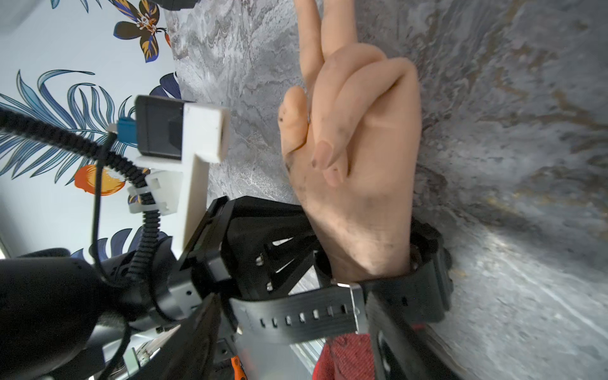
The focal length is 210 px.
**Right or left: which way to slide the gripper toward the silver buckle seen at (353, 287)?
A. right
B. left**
A

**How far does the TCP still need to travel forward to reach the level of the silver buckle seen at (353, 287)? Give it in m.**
0.006 metres

